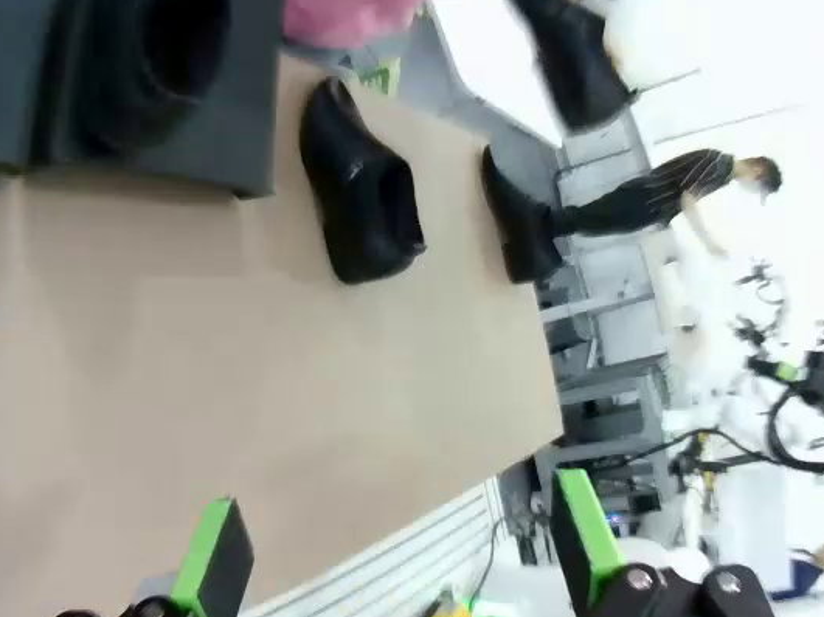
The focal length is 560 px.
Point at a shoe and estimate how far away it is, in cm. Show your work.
Location: (362, 182)
Edges: (313, 189), (408, 163)
Apparent size = sqrt((408 - 313)^2 + (189 - 163)^2) = 98 px
Actual size ≈ 11.2 cm
Distance = focal length * actual size / apparent size = 560 * 11.2 / 98 = 64.0 cm
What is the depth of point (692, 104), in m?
3.638
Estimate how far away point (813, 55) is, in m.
2.912
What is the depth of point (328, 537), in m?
0.541
